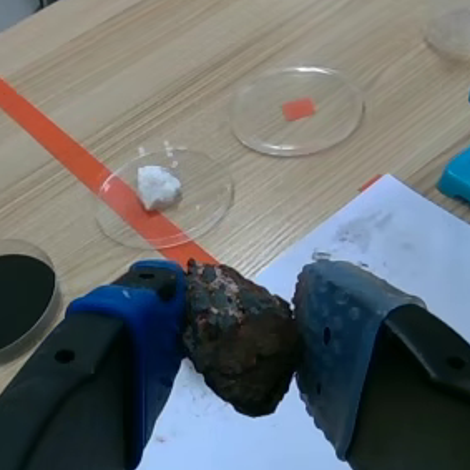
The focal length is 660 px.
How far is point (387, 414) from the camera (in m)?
0.11
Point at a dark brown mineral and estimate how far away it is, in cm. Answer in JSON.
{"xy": [239, 334], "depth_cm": 13.8}
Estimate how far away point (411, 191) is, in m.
0.39
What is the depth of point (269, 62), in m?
0.49
